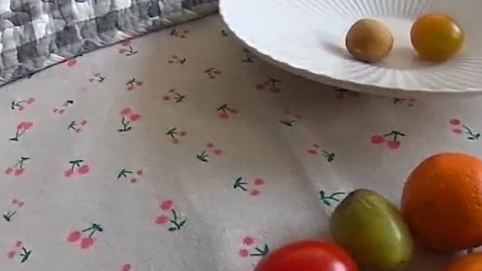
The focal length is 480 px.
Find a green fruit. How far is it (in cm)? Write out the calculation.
Pixel: (367, 224)
Endpoints: (343, 199), (404, 267)
Apparent size = √((404 − 343)² + (267 − 199)²) = 91 px
Actual size ≈ 3.4 cm
Depth = focal length × actual size ÷ apparent size = 480 × 3.4 ÷ 91 = 17.9 cm
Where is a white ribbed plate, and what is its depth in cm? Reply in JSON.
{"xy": [293, 6], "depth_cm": 29.7}
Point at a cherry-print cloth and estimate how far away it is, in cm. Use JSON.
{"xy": [116, 187], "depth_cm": 22.1}
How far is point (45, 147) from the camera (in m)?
0.245
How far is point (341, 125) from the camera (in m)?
0.243
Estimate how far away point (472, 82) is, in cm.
23.7
